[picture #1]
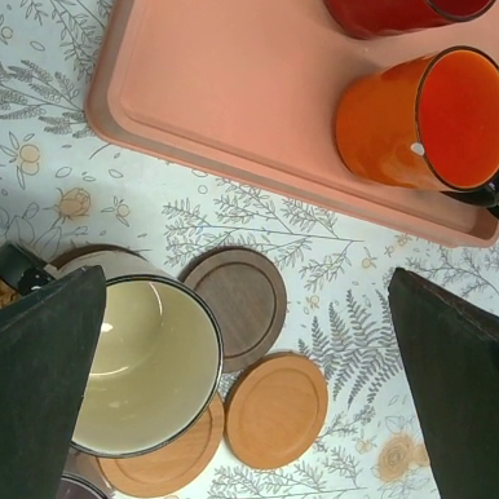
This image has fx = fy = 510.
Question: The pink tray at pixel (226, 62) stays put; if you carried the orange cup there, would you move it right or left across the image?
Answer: left

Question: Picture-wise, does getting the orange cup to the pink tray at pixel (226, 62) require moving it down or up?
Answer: up

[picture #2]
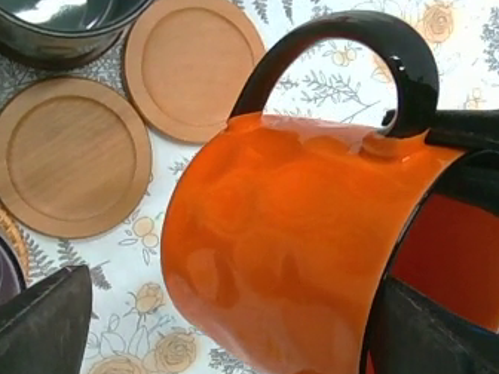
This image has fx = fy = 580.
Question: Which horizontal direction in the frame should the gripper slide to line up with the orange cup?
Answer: right

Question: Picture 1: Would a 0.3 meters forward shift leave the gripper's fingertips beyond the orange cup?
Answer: yep

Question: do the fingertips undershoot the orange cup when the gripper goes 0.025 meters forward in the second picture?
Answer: nope

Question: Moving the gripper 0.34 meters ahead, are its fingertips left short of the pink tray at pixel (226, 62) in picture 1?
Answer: nope

